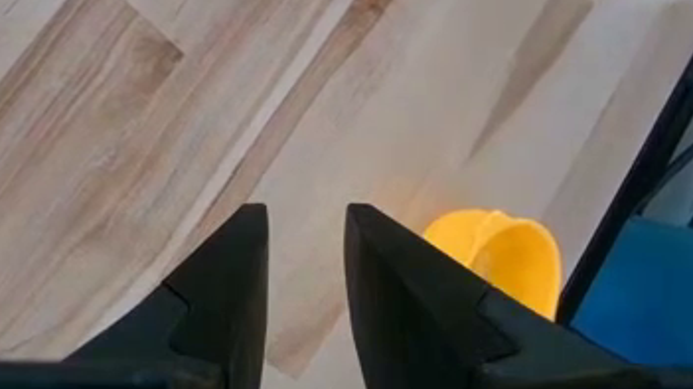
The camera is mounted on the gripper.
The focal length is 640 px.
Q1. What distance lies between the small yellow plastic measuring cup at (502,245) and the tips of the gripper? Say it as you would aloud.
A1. twenty-one centimetres

